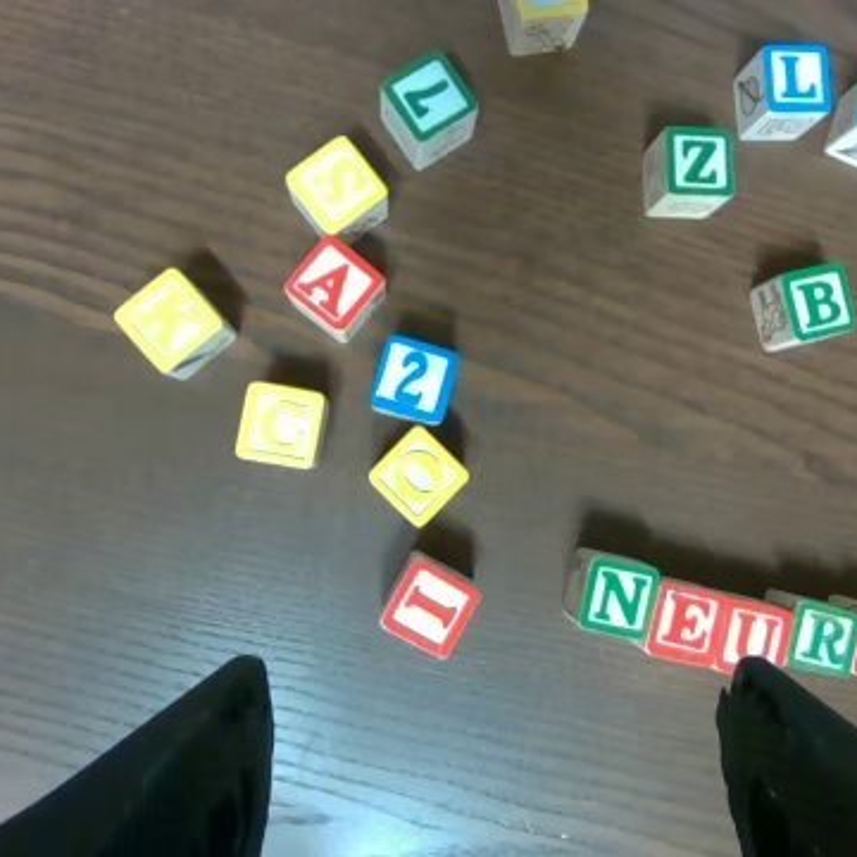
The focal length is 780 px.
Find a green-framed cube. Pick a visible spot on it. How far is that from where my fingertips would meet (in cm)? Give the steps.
Where the fingertips would meet: pixel (483, 703), depth: about 9.5 cm
Green-framed cube: pixel (429, 108), depth: about 31.1 cm
Forward = object depth - fingertip depth = 31.1 - 9.5 = 21.6 cm
Right of the fingertips: about -2.4 cm
Down from the fingertips: about -16.3 cm
Total distance = sqrt(forward^2 + right^2 + down^2) = sqrt(21.6^2 + (-2.4)^2 + (-16.3)^2) = 27.2 cm
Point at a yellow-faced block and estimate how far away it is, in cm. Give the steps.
Location: (420, 477)
Opposite edges: (392, 450), (446, 504)
Apparent size = sqrt((446 - 392)^2 + (504 - 450)^2) = 76 px
Physical size: about 3.0 cm
Depth = focal length * physical size / apparent size = 780 * 3.0 / 76 = 30.8 cm
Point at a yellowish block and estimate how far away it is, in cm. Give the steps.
Location: (339, 194)
Opposite edges: (310, 155), (366, 229)
Apparent size = sqrt((366 - 310)^2 + (229 - 155)^2) = 93 px
Physical size: about 3.5 cm
Depth = focal length * physical size / apparent size = 780 * 3.5 / 93 = 29.4 cm
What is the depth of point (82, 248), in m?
0.32
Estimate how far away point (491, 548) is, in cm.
33.8
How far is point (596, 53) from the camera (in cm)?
35.3
